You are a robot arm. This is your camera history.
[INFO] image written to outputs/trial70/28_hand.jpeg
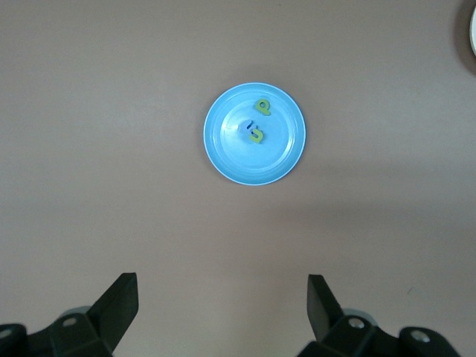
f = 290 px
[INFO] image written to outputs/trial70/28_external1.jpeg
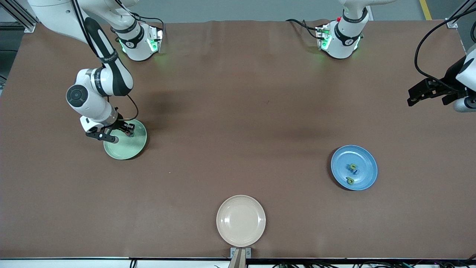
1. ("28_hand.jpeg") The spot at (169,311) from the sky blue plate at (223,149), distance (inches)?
Approx. 15.4 inches
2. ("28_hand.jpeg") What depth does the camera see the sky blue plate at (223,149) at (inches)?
Approx. 23.2 inches
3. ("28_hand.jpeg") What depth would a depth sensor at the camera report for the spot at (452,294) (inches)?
Approx. 24.9 inches
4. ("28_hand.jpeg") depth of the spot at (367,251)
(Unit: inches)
Approx. 24.5 inches
